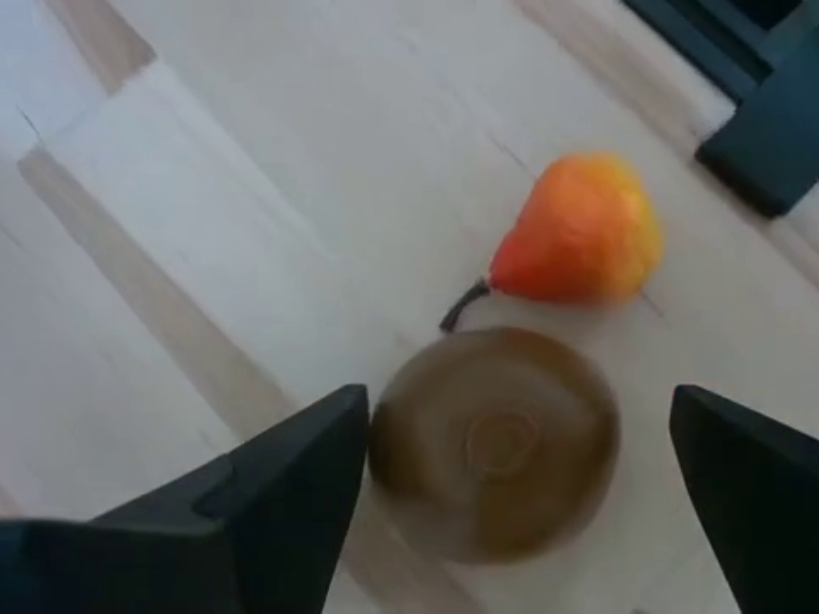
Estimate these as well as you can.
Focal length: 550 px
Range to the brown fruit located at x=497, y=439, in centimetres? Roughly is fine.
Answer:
10
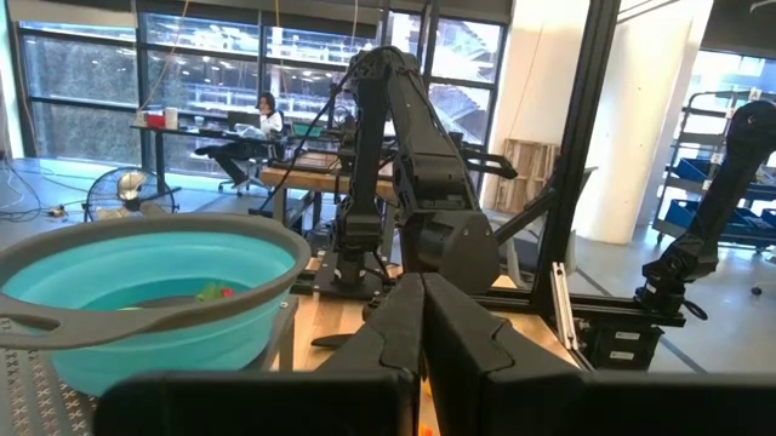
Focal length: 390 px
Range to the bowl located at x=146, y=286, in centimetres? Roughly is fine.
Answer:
34
